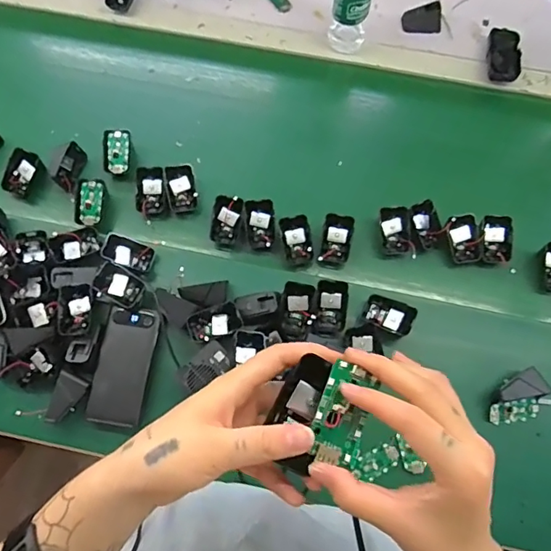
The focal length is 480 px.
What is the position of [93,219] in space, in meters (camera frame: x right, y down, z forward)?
(-0.272, -0.085, 0.719)

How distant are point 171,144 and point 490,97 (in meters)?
0.554

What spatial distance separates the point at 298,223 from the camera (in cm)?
70.3

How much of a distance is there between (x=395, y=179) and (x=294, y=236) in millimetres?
294

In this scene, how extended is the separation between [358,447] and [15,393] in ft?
1.518

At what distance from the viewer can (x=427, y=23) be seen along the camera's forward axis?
0.869 meters

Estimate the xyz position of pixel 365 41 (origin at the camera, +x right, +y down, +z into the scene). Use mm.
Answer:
(159, -416, 851)

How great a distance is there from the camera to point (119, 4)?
870 mm

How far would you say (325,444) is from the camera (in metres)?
0.290

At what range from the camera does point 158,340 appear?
655 millimetres

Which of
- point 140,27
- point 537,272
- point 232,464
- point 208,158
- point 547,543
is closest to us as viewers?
point 232,464

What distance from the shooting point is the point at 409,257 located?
70.8cm

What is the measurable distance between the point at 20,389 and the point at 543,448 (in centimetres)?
69.8

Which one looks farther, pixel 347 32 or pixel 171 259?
pixel 347 32

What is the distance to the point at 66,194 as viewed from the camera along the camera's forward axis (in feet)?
2.452

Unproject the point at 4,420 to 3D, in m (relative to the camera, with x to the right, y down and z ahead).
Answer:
(-0.356, 0.191, 0.629)

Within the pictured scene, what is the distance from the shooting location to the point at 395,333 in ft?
2.143

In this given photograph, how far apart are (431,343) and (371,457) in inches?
6.91

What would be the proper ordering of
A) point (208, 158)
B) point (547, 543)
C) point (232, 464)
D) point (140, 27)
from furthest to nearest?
point (140, 27)
point (208, 158)
point (547, 543)
point (232, 464)

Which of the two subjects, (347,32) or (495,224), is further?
(347,32)

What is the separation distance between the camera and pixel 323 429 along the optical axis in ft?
0.969

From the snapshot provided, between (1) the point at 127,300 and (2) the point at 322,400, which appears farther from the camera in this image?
(1) the point at 127,300

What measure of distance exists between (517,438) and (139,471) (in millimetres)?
540
